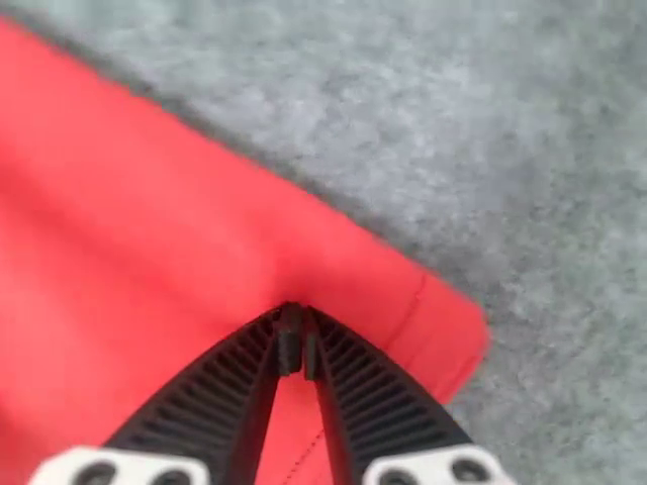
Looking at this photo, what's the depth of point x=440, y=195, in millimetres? approx. 119 millimetres
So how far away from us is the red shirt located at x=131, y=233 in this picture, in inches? approx. 4.3 inches
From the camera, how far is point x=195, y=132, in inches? approx. 4.2 inches
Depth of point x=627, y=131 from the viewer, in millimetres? approx. 118 millimetres
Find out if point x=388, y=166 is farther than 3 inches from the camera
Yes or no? yes
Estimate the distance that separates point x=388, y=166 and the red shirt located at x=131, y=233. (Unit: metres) approx. 0.065 metres
